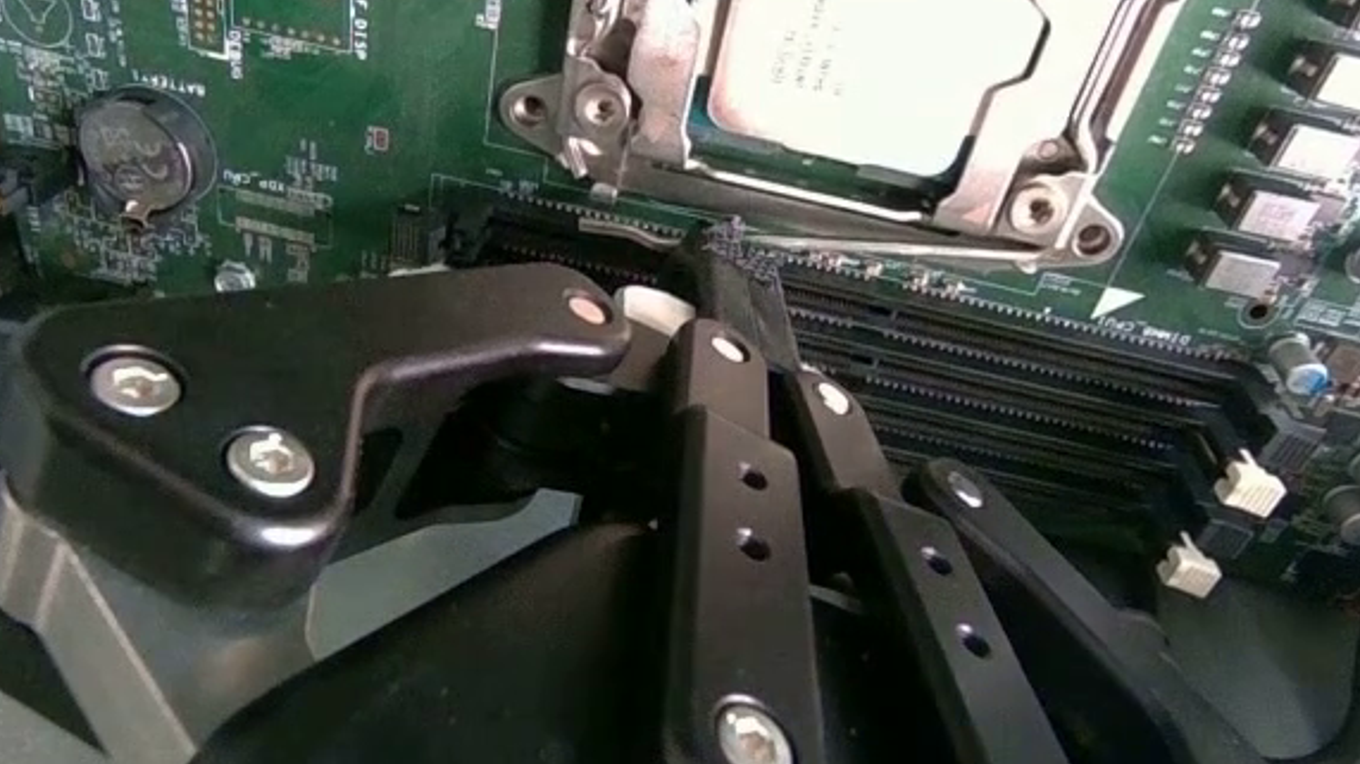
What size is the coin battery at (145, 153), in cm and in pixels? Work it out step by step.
True size: about 2.1 cm
Edge pixels: (117, 92), (171, 211)
Apparent size = sqrt((171 - 117)^2 + (211 - 92)^2) = 131 px
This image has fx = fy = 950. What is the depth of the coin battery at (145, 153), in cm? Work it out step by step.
Distance from the camera = focal length * true size / apparent size = 950 * 2.1 / 131 = 15.2 cm
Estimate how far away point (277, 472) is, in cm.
7.0
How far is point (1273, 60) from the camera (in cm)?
13.6
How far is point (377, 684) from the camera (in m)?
0.064
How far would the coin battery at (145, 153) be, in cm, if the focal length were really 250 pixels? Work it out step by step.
Distance from the camera = focal length * true size / apparent size = 250 * 2.1 / 131 = 4.0 cm
